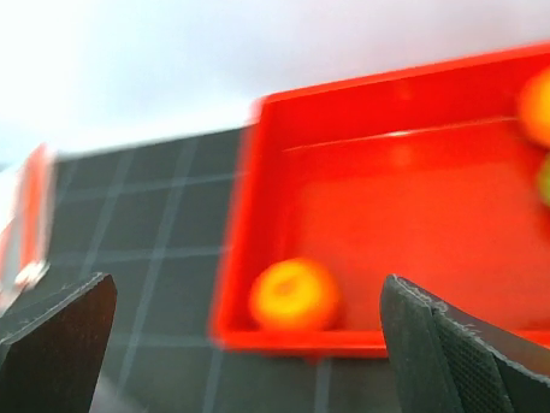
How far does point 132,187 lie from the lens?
0.648m

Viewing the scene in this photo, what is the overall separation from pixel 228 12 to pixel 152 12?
0.089 meters

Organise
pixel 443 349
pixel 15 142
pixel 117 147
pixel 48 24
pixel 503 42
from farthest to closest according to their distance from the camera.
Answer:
pixel 15 142, pixel 117 147, pixel 48 24, pixel 503 42, pixel 443 349

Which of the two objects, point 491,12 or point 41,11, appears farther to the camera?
point 41,11

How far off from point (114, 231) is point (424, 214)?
38.3 centimetres

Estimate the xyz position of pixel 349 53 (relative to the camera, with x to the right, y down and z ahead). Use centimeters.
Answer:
(8.6, -17.7, 56.1)

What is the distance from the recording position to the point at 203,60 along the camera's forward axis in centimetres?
59.2

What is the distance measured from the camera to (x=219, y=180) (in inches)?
23.66

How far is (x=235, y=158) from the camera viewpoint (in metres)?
0.615

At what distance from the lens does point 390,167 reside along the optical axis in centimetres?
51.8

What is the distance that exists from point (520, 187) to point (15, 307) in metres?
0.601

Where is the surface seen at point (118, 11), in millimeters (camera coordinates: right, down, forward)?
(-182, -226, 549)

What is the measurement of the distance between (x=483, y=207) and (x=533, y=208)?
0.138 ft

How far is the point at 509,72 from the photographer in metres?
0.464

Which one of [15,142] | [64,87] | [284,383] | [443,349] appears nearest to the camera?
[443,349]

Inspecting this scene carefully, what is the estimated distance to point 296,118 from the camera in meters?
0.537

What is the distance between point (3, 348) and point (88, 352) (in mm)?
44

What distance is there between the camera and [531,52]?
448 mm

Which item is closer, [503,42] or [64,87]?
[503,42]

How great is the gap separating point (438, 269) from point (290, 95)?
0.239 m

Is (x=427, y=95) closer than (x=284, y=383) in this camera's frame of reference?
No

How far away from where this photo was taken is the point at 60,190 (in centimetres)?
69.8

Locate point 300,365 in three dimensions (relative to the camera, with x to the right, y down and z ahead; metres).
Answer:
(0.023, 0.146, 0.427)
